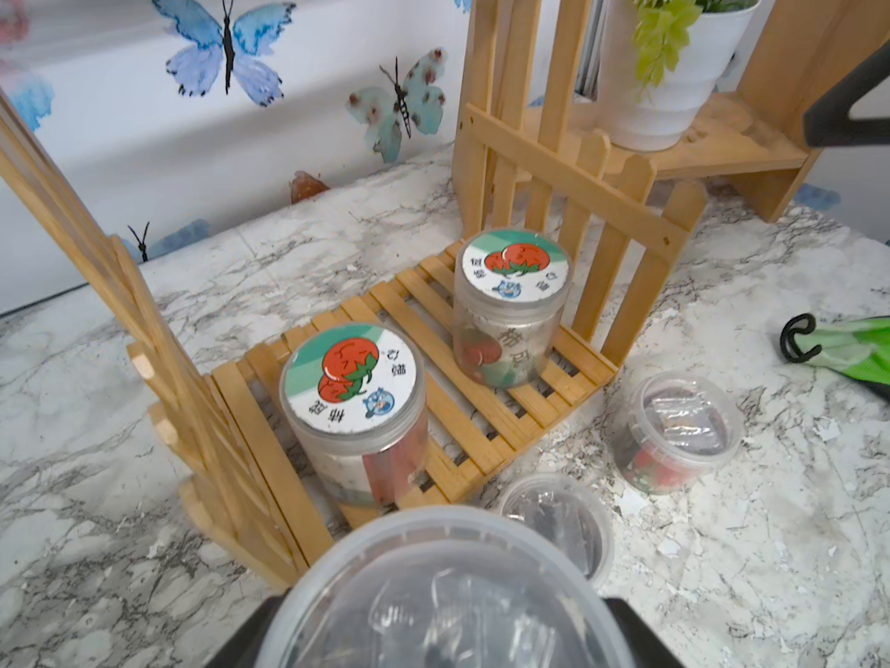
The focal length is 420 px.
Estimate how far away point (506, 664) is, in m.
0.069
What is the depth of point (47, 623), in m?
0.266
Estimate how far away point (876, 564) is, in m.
0.291
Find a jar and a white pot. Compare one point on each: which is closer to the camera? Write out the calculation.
Jar: pixel (353, 380), depth ~ 24.1 cm
White pot: pixel (645, 116), depth ~ 40.6 cm
Compare the depths: 24.1 < 40.6
Closer to the camera: jar
